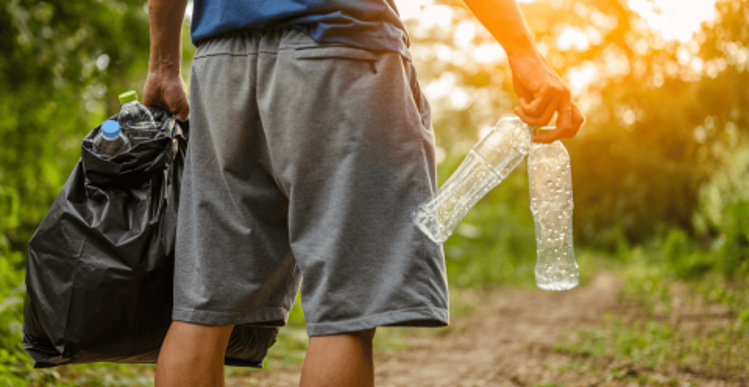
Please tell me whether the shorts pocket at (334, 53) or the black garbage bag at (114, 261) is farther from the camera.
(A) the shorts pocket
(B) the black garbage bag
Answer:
(B) the black garbage bag
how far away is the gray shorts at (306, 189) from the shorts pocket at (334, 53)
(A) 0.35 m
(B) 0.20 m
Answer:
(B) 0.20 m
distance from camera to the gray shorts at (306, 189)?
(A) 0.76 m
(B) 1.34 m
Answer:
(B) 1.34 m
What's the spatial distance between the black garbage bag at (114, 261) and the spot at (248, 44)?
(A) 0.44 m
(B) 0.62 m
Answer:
(A) 0.44 m
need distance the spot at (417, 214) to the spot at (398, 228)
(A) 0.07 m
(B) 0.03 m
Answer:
(B) 0.03 m
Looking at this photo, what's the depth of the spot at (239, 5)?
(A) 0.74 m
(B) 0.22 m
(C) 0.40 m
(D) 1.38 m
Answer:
(D) 1.38 m
